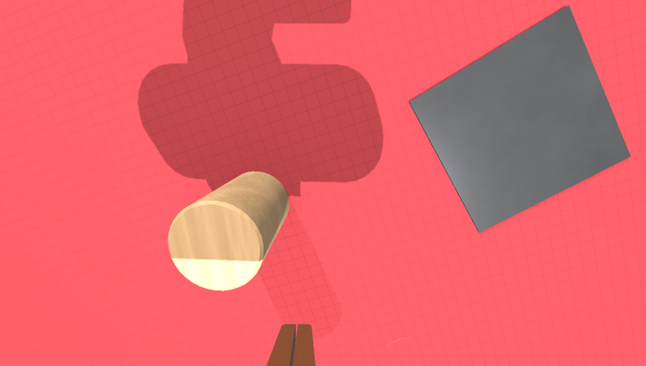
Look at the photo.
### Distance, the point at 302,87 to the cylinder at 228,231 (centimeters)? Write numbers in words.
ten centimetres

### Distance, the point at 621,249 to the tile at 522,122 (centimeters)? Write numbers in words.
eleven centimetres

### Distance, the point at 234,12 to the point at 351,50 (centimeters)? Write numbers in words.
seven centimetres

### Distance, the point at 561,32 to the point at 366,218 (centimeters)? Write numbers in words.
fifteen centimetres

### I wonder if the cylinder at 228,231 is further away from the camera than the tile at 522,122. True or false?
false

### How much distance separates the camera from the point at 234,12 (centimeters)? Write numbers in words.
seventeen centimetres

